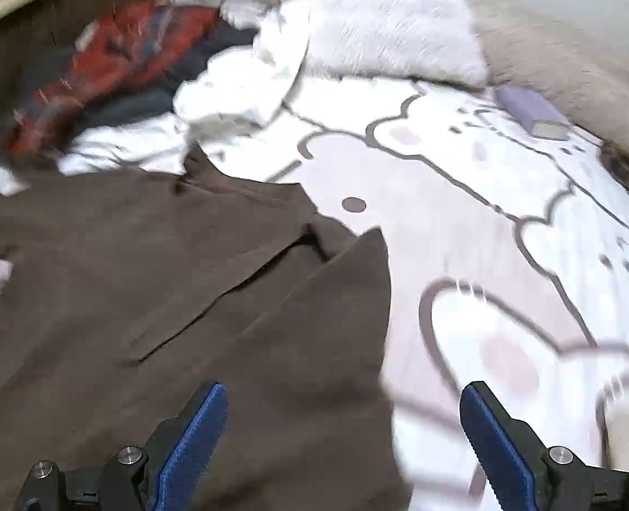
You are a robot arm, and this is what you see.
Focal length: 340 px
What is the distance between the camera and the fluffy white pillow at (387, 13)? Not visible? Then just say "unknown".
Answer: about 50.5cm
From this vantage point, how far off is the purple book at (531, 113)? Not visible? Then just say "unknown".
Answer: about 48.2cm
